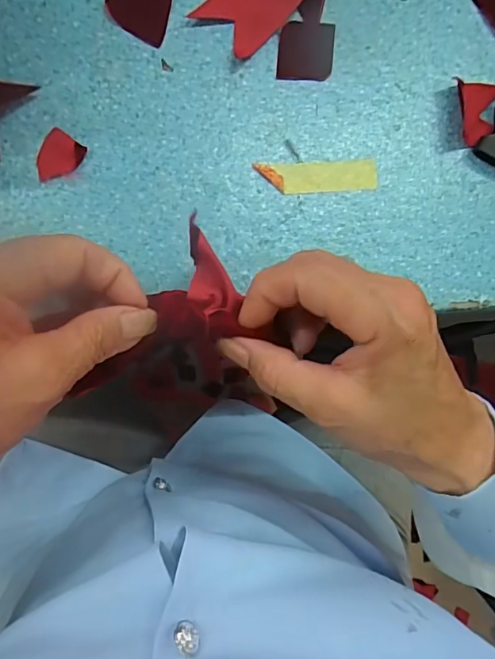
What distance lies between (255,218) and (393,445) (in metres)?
0.148

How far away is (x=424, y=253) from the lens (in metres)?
0.288

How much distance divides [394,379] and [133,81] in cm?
21.3

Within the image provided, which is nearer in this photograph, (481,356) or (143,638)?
(143,638)

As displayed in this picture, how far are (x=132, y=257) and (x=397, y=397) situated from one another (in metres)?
0.157

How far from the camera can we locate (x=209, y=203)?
0.269 meters

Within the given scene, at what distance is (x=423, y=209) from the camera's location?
0.289 metres

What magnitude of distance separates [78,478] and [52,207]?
218 millimetres

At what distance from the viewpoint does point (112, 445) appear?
0.415 m

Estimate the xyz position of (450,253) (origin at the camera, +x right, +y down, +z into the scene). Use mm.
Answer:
(123, -46, 291)

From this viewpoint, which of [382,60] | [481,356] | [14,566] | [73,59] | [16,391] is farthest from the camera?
[481,356]

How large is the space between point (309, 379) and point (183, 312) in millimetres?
62

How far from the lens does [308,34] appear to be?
0.280 meters

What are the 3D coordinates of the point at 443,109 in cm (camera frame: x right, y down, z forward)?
(12.0, -13.4, 29.2)

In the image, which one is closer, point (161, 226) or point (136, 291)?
point (136, 291)

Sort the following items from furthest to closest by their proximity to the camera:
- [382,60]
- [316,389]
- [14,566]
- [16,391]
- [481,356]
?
[481,356]
[14,566]
[382,60]
[316,389]
[16,391]

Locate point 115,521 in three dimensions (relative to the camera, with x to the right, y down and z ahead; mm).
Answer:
(-75, 110, 272)

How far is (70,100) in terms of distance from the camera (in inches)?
10.18

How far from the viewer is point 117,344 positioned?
0.656 ft

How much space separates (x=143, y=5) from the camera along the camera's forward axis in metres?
0.264

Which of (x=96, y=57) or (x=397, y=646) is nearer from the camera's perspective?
(x=397, y=646)

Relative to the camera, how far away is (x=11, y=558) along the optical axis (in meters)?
0.358

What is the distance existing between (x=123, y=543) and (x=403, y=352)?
0.175 meters
